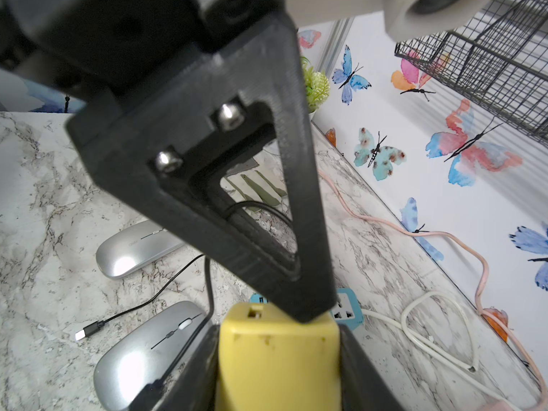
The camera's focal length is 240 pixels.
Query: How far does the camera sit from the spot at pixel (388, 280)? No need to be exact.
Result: about 43 centimetres
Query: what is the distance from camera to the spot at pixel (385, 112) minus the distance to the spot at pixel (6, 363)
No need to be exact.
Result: about 36 centimetres
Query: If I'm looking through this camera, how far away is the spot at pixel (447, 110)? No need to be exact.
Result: about 48 centimetres
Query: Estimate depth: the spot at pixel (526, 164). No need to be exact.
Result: about 40 centimetres
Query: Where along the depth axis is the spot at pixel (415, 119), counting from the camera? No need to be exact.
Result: about 53 centimetres
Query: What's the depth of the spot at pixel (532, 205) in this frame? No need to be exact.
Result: about 40 centimetres
